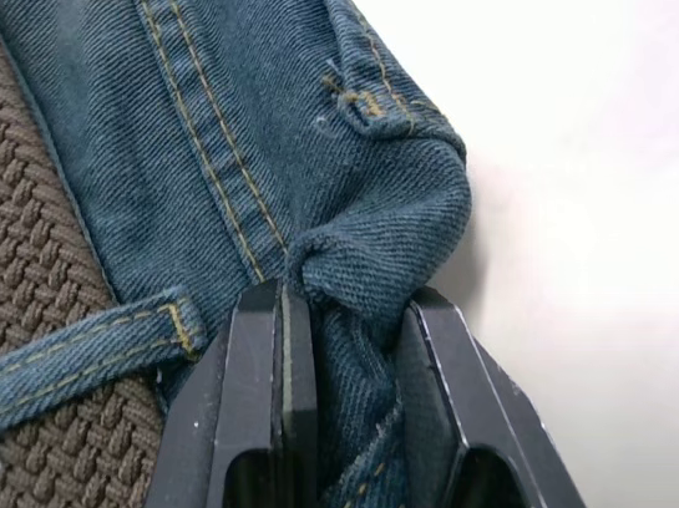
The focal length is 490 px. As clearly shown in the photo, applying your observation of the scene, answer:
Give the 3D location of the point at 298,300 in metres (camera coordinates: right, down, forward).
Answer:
(-0.007, 0.008, 0.080)

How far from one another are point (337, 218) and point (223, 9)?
0.062 metres

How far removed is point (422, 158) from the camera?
9.1 cm

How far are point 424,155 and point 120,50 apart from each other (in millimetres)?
78

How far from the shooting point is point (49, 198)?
0.103m

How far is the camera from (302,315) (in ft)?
0.254

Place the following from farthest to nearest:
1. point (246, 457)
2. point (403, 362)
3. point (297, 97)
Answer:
point (297, 97) > point (403, 362) > point (246, 457)

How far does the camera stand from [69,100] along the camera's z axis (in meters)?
0.115

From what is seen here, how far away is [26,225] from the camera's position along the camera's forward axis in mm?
97

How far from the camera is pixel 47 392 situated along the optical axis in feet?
0.266

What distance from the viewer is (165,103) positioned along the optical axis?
0.372ft

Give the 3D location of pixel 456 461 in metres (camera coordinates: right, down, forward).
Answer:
(0.014, 0.025, 0.059)

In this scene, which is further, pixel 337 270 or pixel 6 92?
pixel 6 92

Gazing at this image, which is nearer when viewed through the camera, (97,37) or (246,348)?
(246,348)

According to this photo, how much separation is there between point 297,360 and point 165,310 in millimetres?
36

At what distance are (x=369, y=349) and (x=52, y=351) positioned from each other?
0.186 feet

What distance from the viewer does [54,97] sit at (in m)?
0.117

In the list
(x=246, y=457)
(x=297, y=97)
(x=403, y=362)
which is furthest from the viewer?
(x=297, y=97)

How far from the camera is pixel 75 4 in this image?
0.120 metres

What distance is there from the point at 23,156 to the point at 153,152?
28 millimetres

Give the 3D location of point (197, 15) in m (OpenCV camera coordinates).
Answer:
(-0.034, -0.058, 0.117)
